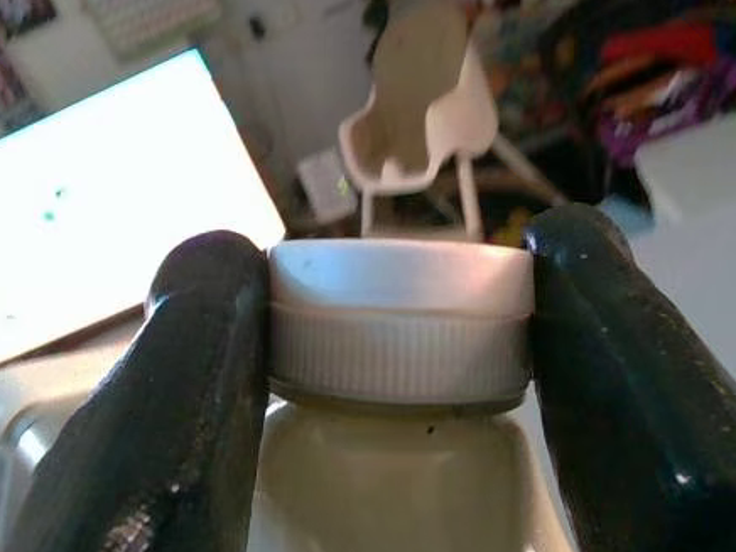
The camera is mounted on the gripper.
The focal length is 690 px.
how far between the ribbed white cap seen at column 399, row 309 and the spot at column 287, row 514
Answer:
Roughly 3.1 centimetres.
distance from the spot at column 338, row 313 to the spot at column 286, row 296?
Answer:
~0.7 centimetres
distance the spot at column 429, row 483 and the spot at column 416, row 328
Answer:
Around 1.9 centimetres, point to point.
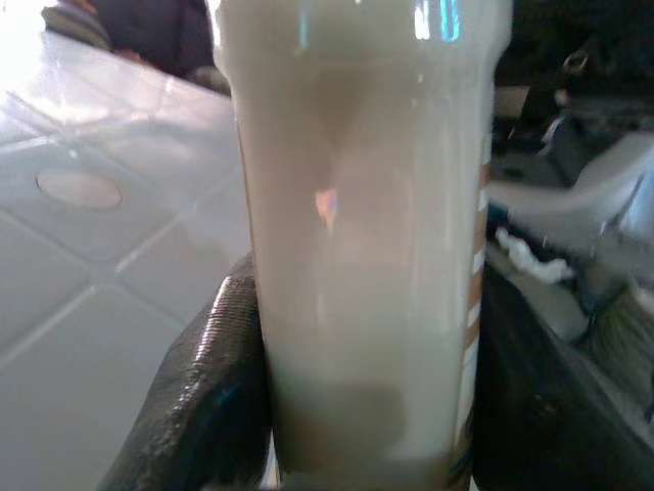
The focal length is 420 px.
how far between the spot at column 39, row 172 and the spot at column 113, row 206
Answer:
Roughly 4.6 centimetres.
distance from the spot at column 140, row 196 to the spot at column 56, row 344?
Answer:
~12.9 centimetres
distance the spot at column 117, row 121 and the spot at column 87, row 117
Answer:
Around 2.4 centimetres, point to point.
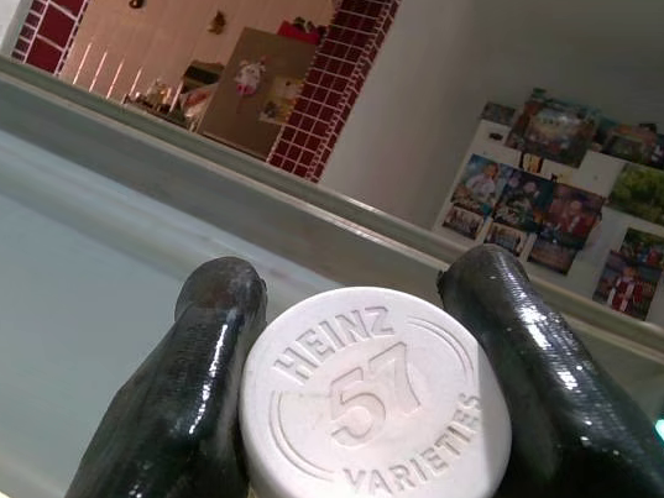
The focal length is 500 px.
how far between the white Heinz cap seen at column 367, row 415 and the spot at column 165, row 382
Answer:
Roughly 2.7 centimetres.
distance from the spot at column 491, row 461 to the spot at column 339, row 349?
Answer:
~2.5 centimetres
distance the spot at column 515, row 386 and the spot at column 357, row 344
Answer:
Around 2.2 centimetres, point to point.
